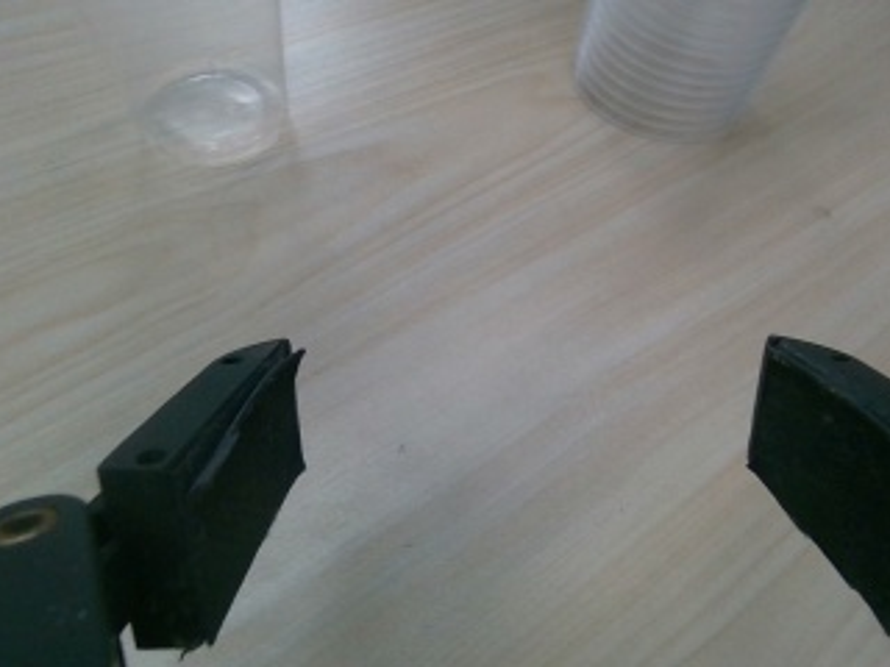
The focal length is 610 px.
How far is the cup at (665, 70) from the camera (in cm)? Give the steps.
Physical size ≈ 6.5 cm
Endpoints: (577, 70), (763, 70)
Apparent size = 763 - 577 = 186 px
Distance from the camera = focal length × physical size / apparent size = 610 × 6.5 / 186 = 21.3 cm
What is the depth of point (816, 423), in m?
0.083
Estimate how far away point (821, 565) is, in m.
0.157
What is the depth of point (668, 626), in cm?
14.5
